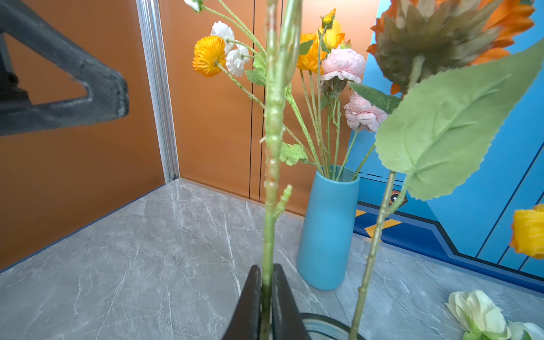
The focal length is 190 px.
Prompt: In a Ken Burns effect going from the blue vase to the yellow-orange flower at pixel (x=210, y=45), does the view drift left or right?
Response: left

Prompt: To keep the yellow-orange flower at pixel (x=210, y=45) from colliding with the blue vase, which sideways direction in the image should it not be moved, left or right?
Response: right

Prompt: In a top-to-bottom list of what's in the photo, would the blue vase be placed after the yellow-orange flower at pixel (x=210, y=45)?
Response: yes

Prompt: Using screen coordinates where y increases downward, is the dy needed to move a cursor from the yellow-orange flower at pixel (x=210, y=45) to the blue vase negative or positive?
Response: positive

